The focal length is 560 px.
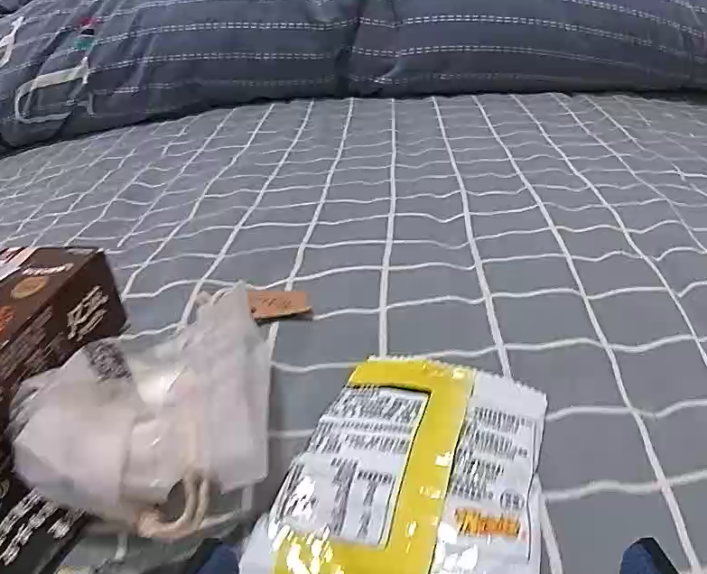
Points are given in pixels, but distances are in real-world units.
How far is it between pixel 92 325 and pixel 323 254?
0.435 ft

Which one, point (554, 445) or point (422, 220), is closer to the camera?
point (554, 445)

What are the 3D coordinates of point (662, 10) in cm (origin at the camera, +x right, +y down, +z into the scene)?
(38.0, -39.2, 59.2)

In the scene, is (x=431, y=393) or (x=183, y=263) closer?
(x=431, y=393)

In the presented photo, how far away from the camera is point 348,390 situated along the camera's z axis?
199mm

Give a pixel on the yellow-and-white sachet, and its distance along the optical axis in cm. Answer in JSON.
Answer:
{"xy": [411, 500], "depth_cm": 15.4}

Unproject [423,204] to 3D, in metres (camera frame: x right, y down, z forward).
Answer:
(0.046, -0.056, 0.373)

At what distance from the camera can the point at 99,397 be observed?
6.75 inches

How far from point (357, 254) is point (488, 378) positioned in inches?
5.12

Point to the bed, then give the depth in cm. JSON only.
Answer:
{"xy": [692, 285], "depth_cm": 25.7}

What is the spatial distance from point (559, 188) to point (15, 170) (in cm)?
68.2

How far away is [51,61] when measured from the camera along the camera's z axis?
0.659m

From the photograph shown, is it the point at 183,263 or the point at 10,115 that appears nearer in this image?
the point at 183,263

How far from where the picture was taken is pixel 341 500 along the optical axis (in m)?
0.158

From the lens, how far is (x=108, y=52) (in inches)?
25.29

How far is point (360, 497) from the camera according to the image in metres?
0.157

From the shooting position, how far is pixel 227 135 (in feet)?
1.932

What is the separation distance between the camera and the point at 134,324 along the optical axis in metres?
0.275

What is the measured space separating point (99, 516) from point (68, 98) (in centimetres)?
69.2
